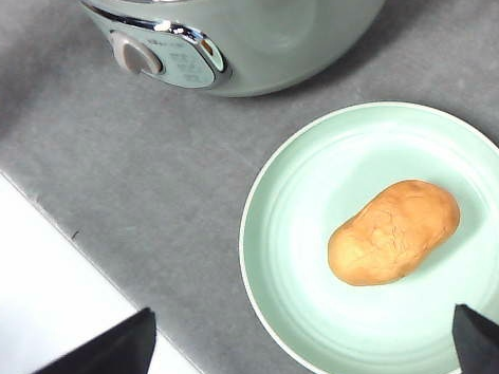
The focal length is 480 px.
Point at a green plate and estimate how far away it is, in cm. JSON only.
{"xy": [372, 338], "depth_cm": 32.9}
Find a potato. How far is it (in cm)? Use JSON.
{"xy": [412, 217], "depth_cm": 29.6}
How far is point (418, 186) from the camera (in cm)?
30.6
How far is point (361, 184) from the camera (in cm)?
36.0
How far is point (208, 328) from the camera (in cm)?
36.2
